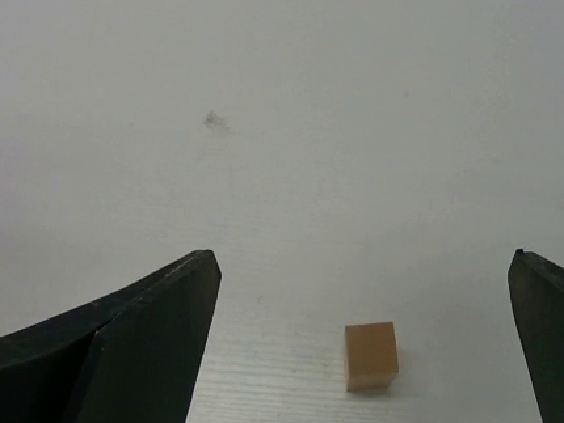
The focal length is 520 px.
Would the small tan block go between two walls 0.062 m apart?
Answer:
yes
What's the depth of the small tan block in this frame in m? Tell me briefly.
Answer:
Close to 0.267 m.
